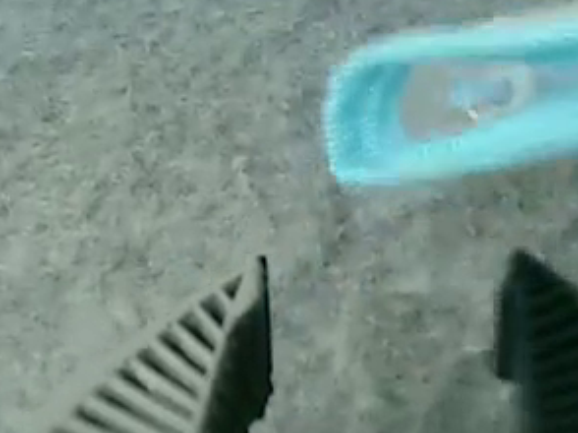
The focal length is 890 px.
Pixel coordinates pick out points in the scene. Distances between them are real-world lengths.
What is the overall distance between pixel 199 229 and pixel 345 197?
0.149 ft

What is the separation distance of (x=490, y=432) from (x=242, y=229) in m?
0.095

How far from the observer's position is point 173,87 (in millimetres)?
316

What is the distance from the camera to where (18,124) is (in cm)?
31.8

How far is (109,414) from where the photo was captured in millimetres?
97

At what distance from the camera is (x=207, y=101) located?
309mm

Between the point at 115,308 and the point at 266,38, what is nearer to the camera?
the point at 115,308

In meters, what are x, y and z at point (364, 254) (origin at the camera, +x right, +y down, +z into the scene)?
(0.022, 0.011, 0.259)

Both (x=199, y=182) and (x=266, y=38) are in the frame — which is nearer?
(x=199, y=182)

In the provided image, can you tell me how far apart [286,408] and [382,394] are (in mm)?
25

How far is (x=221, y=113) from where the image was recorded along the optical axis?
305 millimetres

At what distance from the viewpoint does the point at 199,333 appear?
0.111 m

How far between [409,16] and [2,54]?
0.155 m

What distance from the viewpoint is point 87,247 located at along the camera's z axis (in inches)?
10.97

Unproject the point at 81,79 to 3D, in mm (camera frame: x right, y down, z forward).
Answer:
(-75, -50, 327)

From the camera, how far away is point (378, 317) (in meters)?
0.246

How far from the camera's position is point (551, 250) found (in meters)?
0.249

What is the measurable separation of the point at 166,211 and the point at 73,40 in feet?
0.324

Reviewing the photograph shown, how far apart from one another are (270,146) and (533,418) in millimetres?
203

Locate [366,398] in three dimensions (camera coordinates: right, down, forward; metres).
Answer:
(0.020, 0.046, 0.232)
